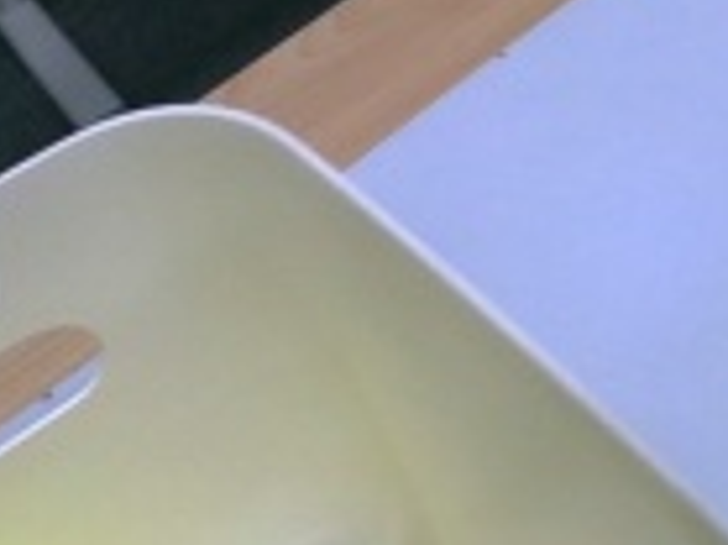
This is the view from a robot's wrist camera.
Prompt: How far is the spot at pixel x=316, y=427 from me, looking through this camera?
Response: 28 centimetres

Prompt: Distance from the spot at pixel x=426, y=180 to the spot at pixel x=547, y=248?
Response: 5 centimetres

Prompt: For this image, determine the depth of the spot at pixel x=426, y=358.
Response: 20 centimetres

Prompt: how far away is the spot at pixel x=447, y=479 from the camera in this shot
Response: 25 centimetres

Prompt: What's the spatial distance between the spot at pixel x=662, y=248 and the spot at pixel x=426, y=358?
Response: 17 centimetres

